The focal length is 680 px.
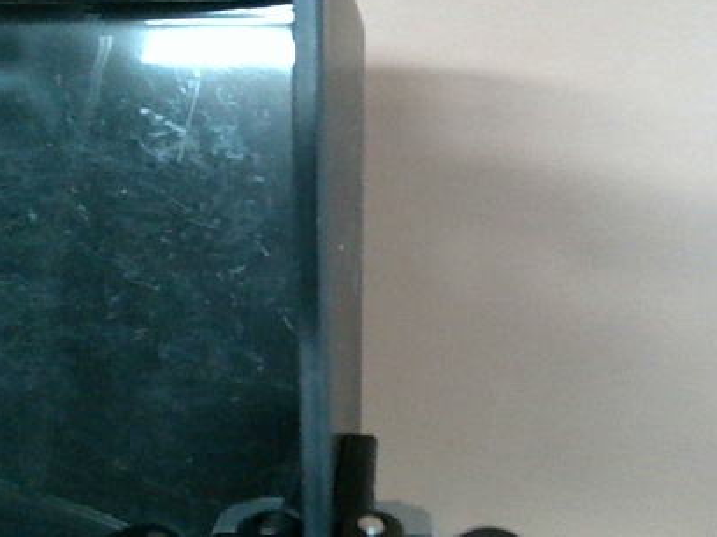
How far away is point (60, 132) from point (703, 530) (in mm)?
331

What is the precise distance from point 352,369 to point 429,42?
168 mm

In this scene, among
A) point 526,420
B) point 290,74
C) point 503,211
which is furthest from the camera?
point 526,420

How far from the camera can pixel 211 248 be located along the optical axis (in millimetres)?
200

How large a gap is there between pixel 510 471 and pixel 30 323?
8.72 inches

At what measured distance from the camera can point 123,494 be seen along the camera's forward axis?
215 millimetres

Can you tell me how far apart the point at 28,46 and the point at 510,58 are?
0.179 meters

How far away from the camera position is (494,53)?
0.903 ft

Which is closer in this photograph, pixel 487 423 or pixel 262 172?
pixel 262 172

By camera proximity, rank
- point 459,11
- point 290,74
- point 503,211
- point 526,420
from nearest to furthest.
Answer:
point 290,74, point 459,11, point 503,211, point 526,420

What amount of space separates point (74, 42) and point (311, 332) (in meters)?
0.140

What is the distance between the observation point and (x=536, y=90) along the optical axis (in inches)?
10.95

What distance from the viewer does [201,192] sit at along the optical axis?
19.7cm

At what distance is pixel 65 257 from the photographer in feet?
0.672

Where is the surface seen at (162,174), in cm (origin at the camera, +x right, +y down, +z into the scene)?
(-5.6, -2.7, 19.8)

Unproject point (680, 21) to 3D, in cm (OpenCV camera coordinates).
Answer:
(13.3, -10.1, 26.7)

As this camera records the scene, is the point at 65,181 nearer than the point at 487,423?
Yes

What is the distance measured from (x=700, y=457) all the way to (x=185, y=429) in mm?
243

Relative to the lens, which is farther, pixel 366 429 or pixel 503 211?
pixel 366 429

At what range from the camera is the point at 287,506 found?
209 mm

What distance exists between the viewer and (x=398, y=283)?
30.4 cm

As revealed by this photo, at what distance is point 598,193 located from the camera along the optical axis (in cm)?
28.8

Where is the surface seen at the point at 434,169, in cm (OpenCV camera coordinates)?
(3.3, -4.3, 29.0)
